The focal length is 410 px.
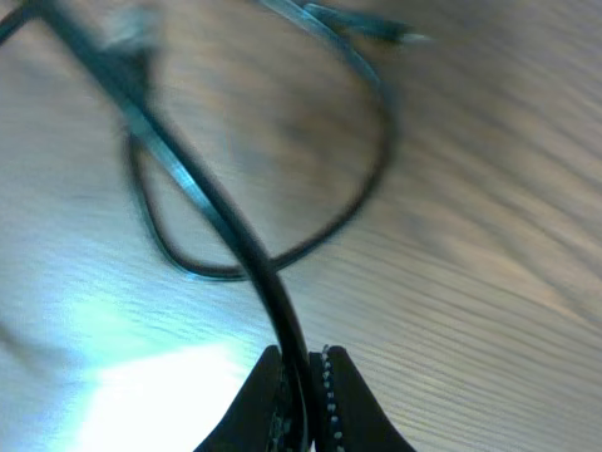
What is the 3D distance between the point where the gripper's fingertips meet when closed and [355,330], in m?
0.089

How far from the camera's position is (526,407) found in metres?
0.197

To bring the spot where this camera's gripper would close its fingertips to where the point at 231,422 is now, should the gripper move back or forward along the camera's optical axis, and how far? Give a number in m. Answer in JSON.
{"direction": "back", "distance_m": 0.033}

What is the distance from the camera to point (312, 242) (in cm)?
17.2

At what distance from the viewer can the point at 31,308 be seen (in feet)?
0.529

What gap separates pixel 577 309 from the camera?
0.194m

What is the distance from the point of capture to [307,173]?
0.168 m

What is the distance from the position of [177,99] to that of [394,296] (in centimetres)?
12.2

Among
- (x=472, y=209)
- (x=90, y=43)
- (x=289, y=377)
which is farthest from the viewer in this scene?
(x=472, y=209)

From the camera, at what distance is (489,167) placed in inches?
7.02

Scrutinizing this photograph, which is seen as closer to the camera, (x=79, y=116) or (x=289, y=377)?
(x=289, y=377)

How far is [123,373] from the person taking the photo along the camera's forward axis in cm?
16.9

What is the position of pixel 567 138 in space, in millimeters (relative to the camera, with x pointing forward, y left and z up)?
(181, -121, 40)

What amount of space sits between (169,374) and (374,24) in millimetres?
168

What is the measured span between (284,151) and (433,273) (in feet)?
0.279

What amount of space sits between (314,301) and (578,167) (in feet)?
0.446

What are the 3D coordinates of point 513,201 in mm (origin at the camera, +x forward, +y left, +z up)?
(182, -96, 11)

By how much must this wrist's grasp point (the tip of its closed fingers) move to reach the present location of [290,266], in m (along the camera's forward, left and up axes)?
(0.077, 0.005, 0.017)

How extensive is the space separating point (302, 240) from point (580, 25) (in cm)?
15.4

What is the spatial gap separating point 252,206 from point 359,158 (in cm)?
4.9

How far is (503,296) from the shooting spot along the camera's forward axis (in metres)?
0.188

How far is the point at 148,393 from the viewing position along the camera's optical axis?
172 millimetres

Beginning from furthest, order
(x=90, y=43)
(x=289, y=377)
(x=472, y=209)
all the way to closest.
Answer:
(x=472, y=209) → (x=90, y=43) → (x=289, y=377)

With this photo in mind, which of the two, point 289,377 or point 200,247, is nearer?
point 289,377

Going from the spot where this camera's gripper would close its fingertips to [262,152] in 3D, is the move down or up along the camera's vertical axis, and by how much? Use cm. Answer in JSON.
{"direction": "up", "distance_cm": 6.3}

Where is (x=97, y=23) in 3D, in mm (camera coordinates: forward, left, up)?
(151, 76, 75)
